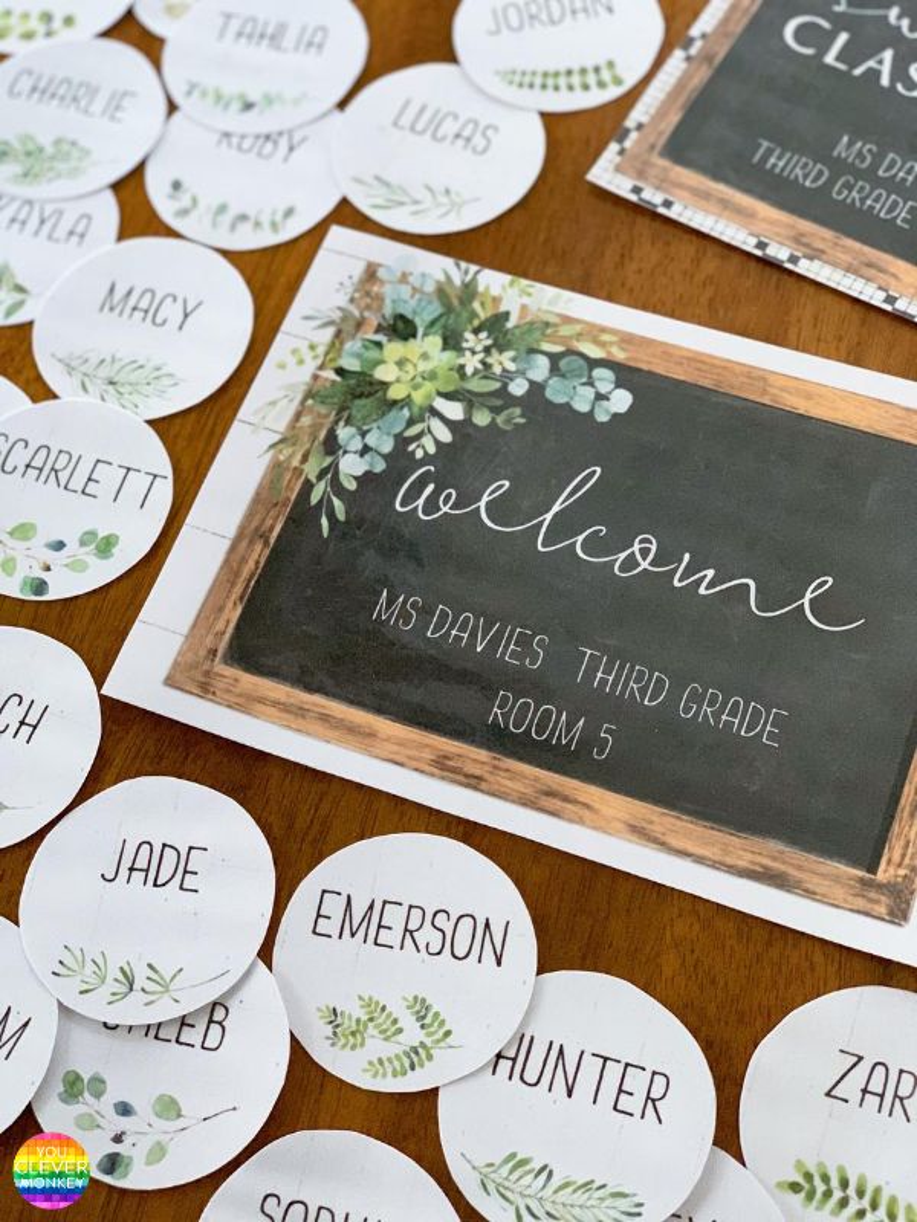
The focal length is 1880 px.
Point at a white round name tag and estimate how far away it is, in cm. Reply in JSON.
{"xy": [405, 961], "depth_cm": 63.7}
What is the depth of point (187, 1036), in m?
0.634
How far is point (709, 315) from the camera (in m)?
0.707
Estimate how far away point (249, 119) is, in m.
0.753
